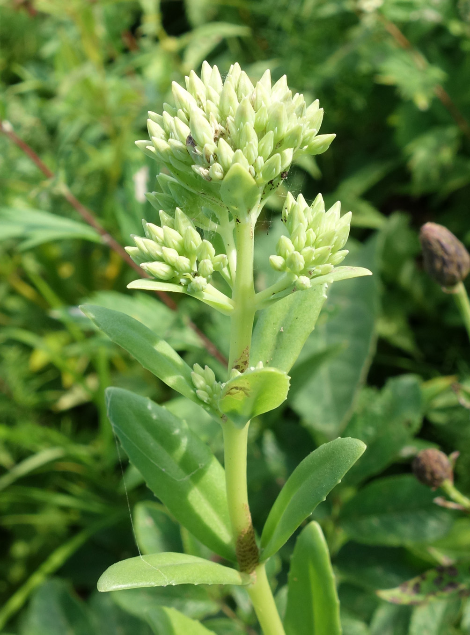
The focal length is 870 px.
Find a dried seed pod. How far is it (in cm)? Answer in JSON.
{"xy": [432, 467], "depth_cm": 24.7}
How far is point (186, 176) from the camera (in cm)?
19.4
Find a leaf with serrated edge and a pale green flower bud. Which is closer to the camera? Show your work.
Leaf with serrated edge: at (174, 466), depth ≈ 21.3 cm
Pale green flower bud: at (277, 120), depth ≈ 18.6 cm
Depths: 18.6 < 21.3
Answer: pale green flower bud
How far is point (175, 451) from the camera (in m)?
0.213
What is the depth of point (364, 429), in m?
0.309
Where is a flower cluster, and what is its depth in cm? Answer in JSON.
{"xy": [233, 130], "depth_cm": 18.6}
